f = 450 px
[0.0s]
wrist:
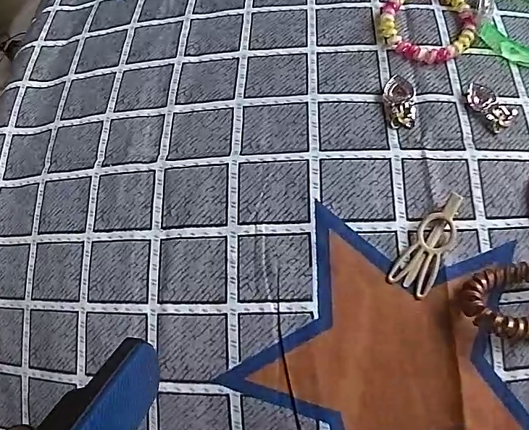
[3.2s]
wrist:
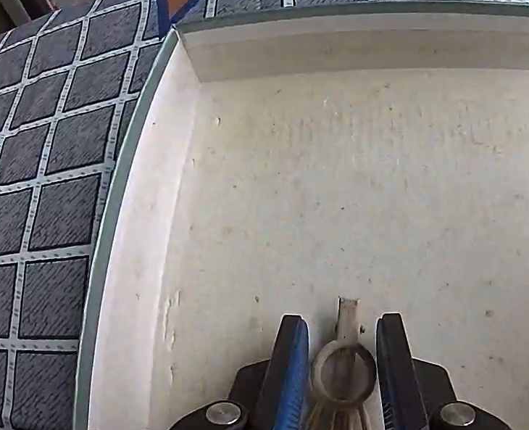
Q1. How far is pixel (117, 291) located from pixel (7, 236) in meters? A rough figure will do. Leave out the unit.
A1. 0.10

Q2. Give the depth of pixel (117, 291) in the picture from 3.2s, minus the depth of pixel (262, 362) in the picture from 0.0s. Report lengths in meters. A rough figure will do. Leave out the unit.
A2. -0.07

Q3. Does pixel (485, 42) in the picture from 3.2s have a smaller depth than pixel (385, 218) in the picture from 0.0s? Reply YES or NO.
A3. YES

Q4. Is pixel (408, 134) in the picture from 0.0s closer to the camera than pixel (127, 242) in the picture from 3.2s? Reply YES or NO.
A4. NO

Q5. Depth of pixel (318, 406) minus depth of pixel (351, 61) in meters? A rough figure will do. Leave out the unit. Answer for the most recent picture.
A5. -0.06

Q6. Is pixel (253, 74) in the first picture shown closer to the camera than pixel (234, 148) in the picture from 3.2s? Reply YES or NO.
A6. NO

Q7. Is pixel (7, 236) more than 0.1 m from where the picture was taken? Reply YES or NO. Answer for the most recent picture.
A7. YES

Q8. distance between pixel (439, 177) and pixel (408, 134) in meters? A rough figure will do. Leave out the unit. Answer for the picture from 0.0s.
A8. 0.03

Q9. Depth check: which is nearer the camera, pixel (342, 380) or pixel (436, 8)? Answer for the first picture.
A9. pixel (342, 380)

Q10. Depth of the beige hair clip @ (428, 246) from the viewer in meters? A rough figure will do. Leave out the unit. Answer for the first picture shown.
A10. 0.21

